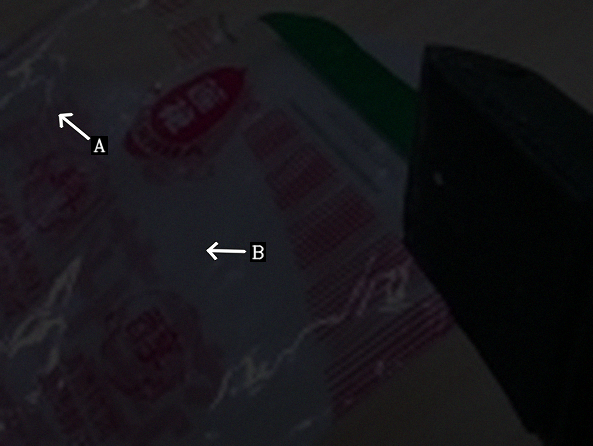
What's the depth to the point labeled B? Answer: 171 millimetres.
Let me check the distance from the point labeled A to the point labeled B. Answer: 50 millimetres.
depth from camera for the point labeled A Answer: 193 millimetres.
